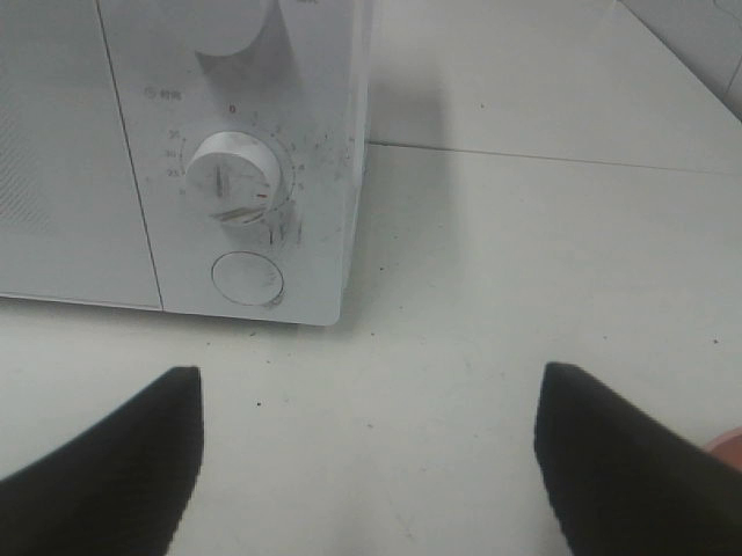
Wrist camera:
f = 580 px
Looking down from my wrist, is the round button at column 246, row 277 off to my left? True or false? True
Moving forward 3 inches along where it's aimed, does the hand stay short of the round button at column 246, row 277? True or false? True
